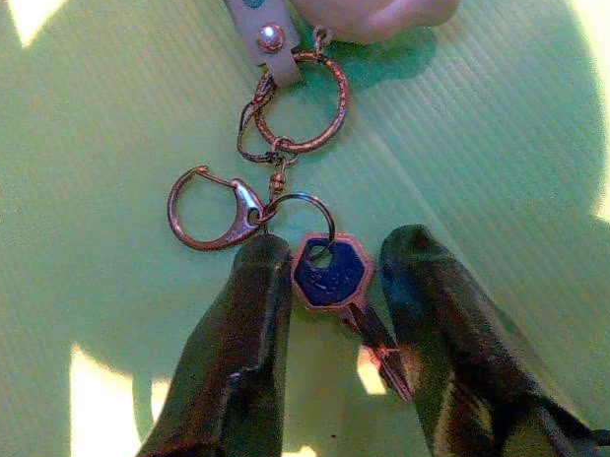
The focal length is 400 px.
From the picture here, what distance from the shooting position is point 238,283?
0.08 metres

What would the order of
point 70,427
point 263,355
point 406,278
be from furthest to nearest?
1. point 70,427
2. point 406,278
3. point 263,355

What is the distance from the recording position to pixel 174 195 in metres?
0.11

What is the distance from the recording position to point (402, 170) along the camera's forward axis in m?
0.11

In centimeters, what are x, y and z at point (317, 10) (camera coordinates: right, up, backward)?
(0.3, 5.3, -9.6)

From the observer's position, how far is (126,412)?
0.11 metres

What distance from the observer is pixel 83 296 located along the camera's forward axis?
0.12 m

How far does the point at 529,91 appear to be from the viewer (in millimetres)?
103

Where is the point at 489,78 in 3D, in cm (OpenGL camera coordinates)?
(4.9, 4.0, -10.5)

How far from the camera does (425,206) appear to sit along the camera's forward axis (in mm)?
103

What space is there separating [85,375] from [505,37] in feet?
0.48

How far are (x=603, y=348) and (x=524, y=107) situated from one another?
0.198 ft

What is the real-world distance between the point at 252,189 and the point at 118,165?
4.3cm

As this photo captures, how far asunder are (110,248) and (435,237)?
0.297 ft

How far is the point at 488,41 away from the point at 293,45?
5.2 cm

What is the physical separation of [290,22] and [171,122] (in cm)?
4.5

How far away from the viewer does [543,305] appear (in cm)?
9.3

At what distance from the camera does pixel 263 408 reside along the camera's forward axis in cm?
6.6

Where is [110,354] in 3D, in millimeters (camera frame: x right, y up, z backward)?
(-54, -35, -111)

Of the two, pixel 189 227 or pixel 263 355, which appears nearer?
pixel 263 355

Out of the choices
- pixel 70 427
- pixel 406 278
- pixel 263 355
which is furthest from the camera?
pixel 70 427

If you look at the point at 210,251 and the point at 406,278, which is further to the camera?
the point at 210,251

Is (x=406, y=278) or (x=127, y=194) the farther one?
(x=127, y=194)
